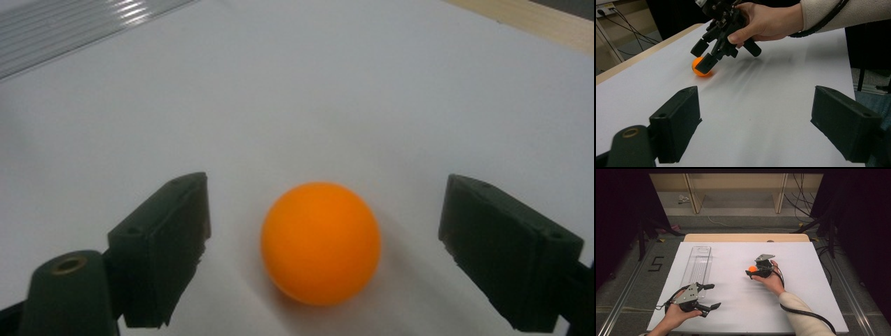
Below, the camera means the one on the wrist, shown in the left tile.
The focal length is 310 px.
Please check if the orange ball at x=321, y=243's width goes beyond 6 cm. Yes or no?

No.

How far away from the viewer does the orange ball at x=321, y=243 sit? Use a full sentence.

The photo places the orange ball at x=321, y=243 at a depth of 9.0 cm.

